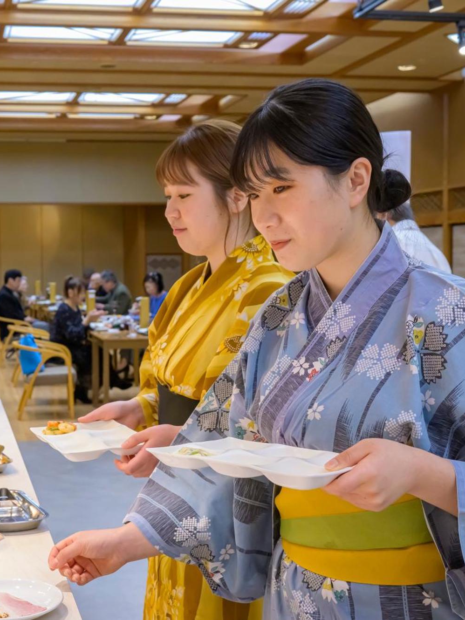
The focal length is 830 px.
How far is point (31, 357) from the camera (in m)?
7.617
